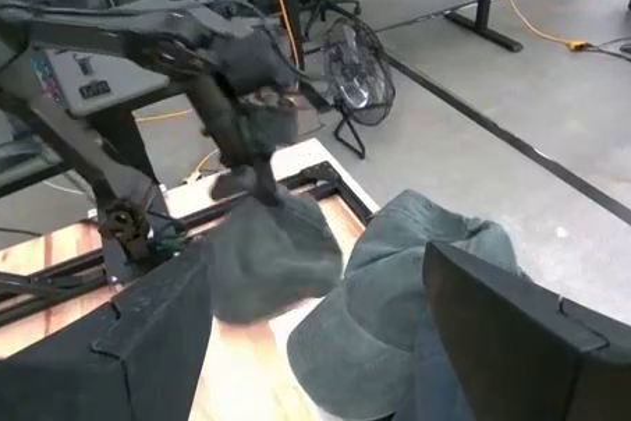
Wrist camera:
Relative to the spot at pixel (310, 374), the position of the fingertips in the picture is higher.
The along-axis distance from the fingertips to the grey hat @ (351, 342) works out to 21.5 cm.
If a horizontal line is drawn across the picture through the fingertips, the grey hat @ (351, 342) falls below it.
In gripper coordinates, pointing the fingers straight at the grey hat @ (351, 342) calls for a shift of 4.6 cm to the right and 20.7 cm down.
